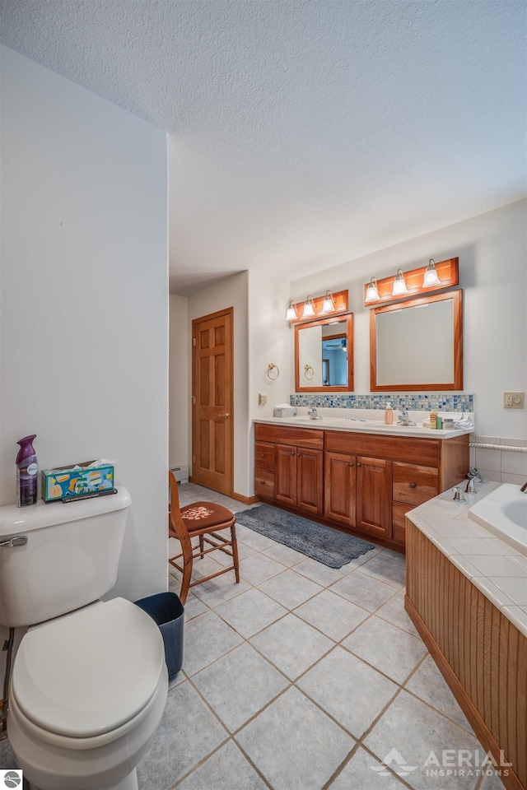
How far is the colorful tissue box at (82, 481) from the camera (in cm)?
128.2
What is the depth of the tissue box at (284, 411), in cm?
362.9
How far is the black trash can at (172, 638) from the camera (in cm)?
145.1
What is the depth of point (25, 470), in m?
1.21
